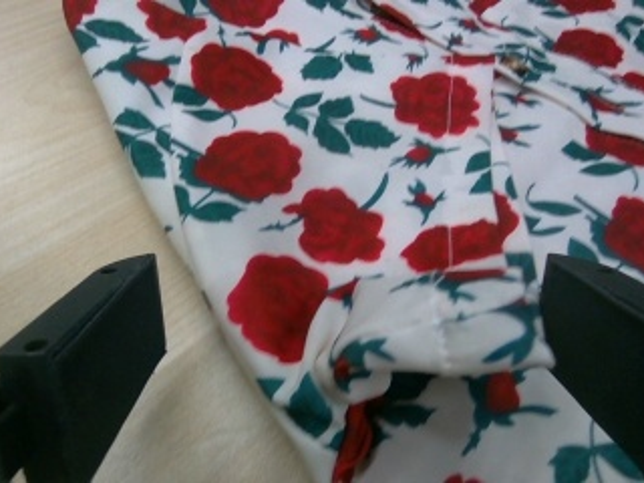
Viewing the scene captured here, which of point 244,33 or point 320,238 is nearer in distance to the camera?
point 320,238

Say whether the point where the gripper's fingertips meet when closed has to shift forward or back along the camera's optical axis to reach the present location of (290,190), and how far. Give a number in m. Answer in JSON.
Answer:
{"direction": "forward", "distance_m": 0.026}

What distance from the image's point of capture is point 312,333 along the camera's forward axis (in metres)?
0.097

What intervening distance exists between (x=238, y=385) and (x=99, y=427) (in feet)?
0.144

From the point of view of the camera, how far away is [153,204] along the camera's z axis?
0.129 meters

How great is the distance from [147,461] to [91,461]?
36 mm

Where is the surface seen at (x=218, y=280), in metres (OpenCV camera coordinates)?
(-0.026, 0.010, 0.109)

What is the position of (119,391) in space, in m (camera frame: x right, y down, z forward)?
(-0.035, 0.026, 0.074)

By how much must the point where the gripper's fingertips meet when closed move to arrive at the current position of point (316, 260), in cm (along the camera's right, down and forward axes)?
(-0.8, -0.2, 1.2)

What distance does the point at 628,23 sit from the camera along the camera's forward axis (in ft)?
0.750

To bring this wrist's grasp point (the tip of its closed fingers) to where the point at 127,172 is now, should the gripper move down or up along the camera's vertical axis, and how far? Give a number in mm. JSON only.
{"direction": "up", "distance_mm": 31}

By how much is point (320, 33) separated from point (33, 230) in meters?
0.143

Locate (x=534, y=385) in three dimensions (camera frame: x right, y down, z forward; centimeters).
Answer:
(5.6, 3.8, 11.5)

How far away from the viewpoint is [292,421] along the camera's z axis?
3.67 inches

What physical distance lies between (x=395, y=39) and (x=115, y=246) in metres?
0.147

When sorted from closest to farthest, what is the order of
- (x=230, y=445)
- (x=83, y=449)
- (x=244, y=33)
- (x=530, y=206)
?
(x=83, y=449) < (x=230, y=445) < (x=530, y=206) < (x=244, y=33)

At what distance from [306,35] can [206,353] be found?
0.490ft

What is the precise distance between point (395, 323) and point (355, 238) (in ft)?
0.197

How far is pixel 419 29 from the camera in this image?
8.03 inches

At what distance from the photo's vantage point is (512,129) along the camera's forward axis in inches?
6.81

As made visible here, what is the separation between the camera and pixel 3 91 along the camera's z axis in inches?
6.37

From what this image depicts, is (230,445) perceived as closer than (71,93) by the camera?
Yes

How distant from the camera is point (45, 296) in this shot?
11.7cm

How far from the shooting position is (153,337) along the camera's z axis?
0.086m

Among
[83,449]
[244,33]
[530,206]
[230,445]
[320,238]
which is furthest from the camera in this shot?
[244,33]

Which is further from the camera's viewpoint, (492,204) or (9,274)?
(492,204)

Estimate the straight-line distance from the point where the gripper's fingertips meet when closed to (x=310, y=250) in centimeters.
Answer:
1.8
